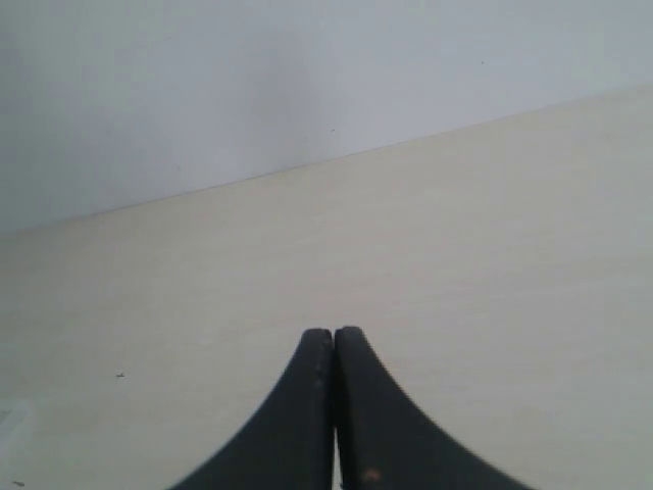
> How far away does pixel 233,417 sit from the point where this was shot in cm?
Around 37.1 cm.
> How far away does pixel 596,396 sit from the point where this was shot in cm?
Around 30.1 cm.
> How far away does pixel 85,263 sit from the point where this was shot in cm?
Around 67.0 cm.
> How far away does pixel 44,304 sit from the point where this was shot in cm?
Around 60.4 cm.
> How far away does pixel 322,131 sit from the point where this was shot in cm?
Around 70.8 cm.
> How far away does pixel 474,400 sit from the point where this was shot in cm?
Around 32.3 cm.
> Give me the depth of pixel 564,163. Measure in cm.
Around 53.4 cm.
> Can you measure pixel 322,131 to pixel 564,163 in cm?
Around 31.6 cm.
